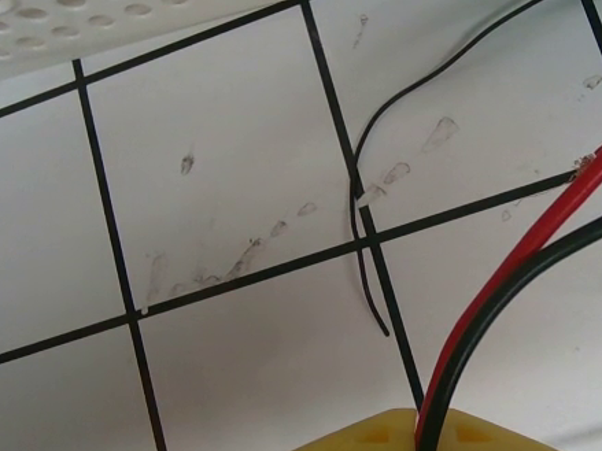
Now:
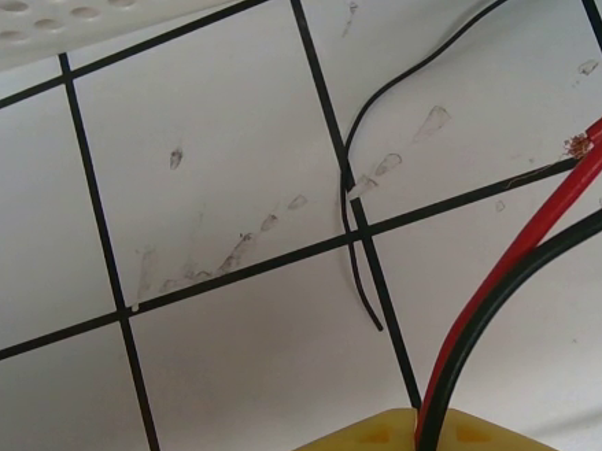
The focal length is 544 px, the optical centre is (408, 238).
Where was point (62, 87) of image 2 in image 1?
[75, 92]
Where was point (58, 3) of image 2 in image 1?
[76, 11]
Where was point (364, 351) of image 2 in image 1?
[370, 356]
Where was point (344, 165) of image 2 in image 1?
[354, 173]
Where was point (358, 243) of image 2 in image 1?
[366, 250]
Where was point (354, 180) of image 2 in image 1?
[363, 188]
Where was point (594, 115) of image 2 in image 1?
[601, 132]
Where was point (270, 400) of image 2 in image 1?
[277, 404]
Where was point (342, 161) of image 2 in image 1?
[351, 169]
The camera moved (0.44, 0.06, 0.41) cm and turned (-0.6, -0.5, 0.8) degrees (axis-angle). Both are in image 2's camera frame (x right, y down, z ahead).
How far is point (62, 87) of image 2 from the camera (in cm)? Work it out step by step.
Same point in image 1: (75, 92)
Lens distortion: small
Corrected for the turn = (75, 92) rotated by (0.6, 0.5, -0.8) degrees = (79, 91)
Shift in x = 79 - 62 = 17 px
Pixels from centre = 79 - 408 = -329 px
Depth = (focal length * move right - pixels from centre * move ahead) / shift = (544 * 0.44 - (-329) * 0.41) / 17 = (239.36 - (-134.89)) / 17 = 374.25 / 17 = 22.0 cm
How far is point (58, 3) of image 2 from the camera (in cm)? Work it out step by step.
Same point in image 1: (76, 11)
Lens distortion: small
Corrected for the turn = (76, 11) rotated by (0.6, 0.5, -0.8) degrees = (78, 10)
Shift in x = 78 - 58 = 20 px
Pixels from centre = 78 - 408 = -330 px
Depth = (focal length * move right - pixels from centre * move ahead) / shift = (544 * 0.44 - (-330) * 0.41) / 20 = (239.36 - (-135.3)) / 20 = 374.66 / 20 = 18.7 cm
